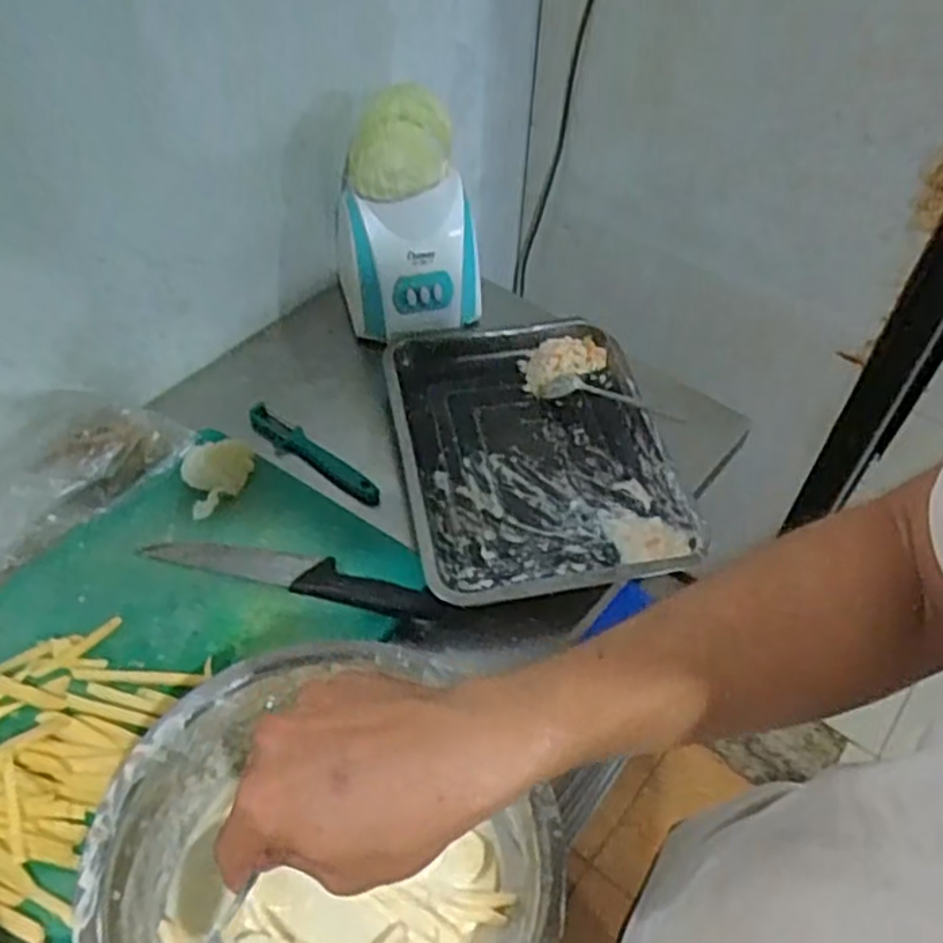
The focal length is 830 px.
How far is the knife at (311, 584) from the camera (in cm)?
72.2
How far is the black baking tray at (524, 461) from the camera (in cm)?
82.7
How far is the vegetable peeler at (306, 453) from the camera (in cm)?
82.4
